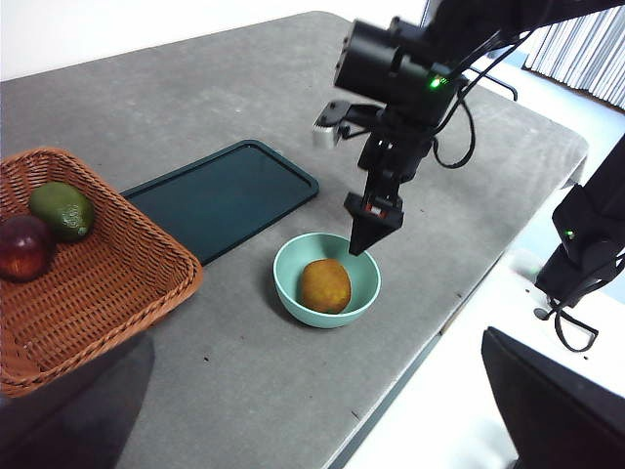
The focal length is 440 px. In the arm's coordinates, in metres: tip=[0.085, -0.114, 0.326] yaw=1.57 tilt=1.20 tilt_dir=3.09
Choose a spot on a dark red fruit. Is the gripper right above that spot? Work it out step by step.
Dark red fruit: pixel (22, 245)
Going straight down, the gripper lands: below the image
Gap right in the image: about -0.264 m
Gap up in the image: about 0.248 m
Image right, in the arm's axes = (cos(yaw), sin(yaw)) = (cos(1.57), sin(1.57)) = (0.001, 1.000)
Image up, in the arm's axes = (-sin(yaw), cos(yaw)) = (-1.000, 0.001)
Move = gap right * image right + gap up * image up = -0.264 * (0.001, 1.000) + 0.248 * (-1.000, 0.001) = (-0.248, -0.264) m
Target = tip + move = (0.085, -0.114) + (-0.248, -0.264) = (-0.163, -0.378) m
Distance to move = sqrt((-0.248)^2 + (-0.264)^2) = 0.362 m
Lined up (within 0.02 m)? 0.362 >= 0.02, so no
